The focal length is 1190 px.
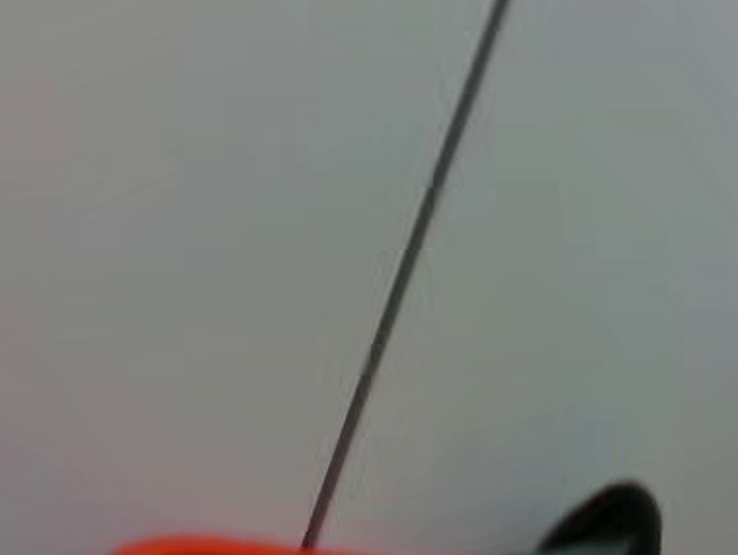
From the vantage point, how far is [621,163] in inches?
13.94

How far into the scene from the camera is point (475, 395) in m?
0.36

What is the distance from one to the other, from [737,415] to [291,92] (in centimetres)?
19.6

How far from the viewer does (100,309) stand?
299 millimetres

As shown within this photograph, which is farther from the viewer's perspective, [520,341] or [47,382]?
[520,341]

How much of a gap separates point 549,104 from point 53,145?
137mm

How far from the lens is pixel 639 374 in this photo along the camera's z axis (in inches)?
14.90

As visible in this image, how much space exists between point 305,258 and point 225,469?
0.205 feet

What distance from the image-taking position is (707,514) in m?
0.41

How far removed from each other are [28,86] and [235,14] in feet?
0.17

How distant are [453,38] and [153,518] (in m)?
0.15

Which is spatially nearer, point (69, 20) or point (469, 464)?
point (69, 20)

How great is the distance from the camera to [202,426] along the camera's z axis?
32.0 centimetres

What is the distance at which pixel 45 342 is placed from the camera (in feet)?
0.97

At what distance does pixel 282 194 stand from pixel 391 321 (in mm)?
52

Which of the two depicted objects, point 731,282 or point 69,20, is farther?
point 731,282

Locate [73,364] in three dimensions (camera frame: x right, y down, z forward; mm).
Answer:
(-73, 22, 299)

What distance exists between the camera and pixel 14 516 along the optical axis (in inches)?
11.91

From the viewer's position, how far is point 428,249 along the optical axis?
1.100ft

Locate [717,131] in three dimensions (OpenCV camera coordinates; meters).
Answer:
(0.107, -0.045, 0.365)

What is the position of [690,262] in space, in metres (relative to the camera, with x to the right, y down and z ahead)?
(0.102, -0.005, 0.374)
